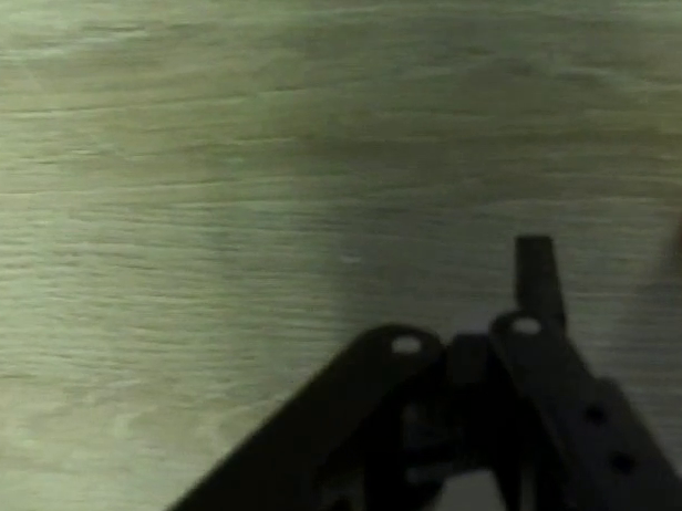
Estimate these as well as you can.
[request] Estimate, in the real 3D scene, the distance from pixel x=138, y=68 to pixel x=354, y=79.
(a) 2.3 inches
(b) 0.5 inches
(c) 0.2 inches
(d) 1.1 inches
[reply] a
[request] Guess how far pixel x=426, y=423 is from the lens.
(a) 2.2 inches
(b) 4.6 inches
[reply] b
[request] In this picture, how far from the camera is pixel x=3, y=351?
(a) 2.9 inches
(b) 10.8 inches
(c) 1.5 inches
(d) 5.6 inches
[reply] b
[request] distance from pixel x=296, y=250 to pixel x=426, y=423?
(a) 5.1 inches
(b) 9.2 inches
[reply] a
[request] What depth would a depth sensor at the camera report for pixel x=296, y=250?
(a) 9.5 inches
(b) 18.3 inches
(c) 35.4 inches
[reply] a
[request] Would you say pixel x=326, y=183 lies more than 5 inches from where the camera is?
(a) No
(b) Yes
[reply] b
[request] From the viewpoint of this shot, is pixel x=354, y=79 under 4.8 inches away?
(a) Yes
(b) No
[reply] b
